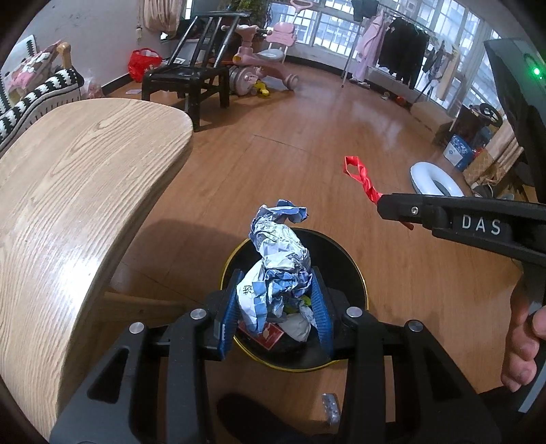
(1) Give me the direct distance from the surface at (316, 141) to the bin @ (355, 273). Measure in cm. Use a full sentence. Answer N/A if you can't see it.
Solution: Measured point to point, the surface at (316, 141) and the bin @ (355, 273) are 87.9 cm apart.
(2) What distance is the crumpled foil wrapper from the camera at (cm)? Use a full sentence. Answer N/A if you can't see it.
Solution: In this image, the depth of the crumpled foil wrapper is roughly 10.5 cm.
